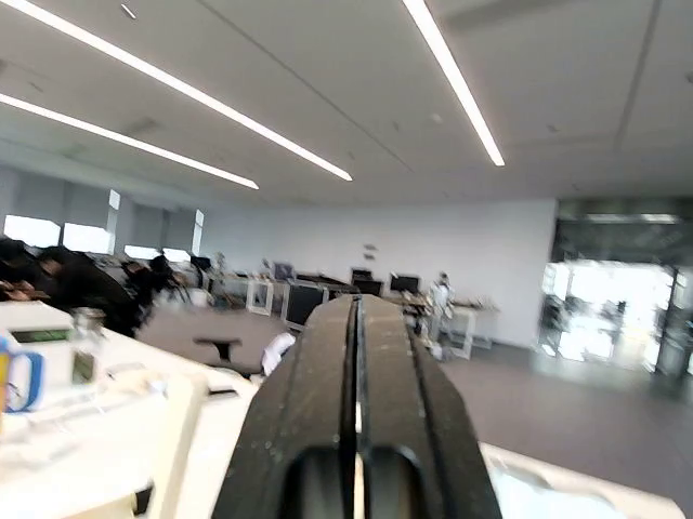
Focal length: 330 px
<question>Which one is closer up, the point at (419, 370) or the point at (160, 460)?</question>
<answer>the point at (419, 370)</answer>
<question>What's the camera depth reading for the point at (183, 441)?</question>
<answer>10.7 inches</answer>
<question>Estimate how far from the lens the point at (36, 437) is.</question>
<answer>21.4 inches</answer>
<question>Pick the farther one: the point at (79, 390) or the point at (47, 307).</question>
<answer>the point at (47, 307)</answer>
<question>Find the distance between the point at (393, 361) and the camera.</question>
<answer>2.6 inches</answer>
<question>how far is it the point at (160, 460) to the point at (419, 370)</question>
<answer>11.7 inches</answer>
